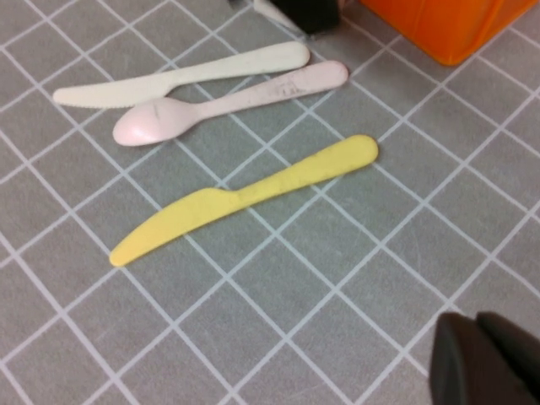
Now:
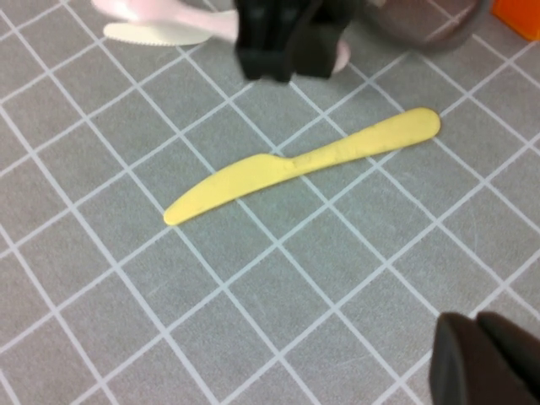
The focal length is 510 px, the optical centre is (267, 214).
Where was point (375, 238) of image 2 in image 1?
[323, 265]
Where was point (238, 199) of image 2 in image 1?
[185, 235]
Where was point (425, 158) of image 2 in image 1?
[366, 183]
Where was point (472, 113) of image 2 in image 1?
[408, 137]
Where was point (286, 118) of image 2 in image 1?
[230, 151]
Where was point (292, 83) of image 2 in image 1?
[234, 117]
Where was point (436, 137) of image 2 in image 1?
[375, 162]
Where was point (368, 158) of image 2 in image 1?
[312, 186]
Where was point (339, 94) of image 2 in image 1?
[281, 125]
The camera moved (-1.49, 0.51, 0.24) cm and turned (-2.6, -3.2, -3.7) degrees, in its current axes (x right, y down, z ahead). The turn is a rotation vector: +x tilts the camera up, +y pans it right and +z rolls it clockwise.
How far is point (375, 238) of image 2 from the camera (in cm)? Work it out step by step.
Match in image 1: (323, 265)
Lens distortion: small
Without the rotation = (323, 265) rotated by (2.6, 3.2, 3.7) degrees = (349, 246)
Disparity in x = 349 - 375 = -26 px
Pixels from centre = 349 - 267 = 82 px
Depth = (focal length * move right - pixels from centre * move ahead) / disparity = (510 * (-1.49) - 82 * 0.24) / (-26) = (-759.9 - 19.68) / (-26) = -779.58 / (-26) = 30.0 cm
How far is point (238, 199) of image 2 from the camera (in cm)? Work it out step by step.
Match in image 1: (185, 235)
Lens distortion: small
Without the rotation = (185, 235) rotated by (2.6, 3.2, 3.7) degrees = (214, 207)
Disparity in x = 214 - 238 = -24 px
Pixels from centre = 214 - 267 = -53 px
Depth = (focal length * move right - pixels from centre * move ahead) / disparity = (510 * (-1.49) - (-53) * 0.24) / (-24) = (-759.9 - (-12.72)) / (-24) = -747.18 / (-24) = 31.1 cm
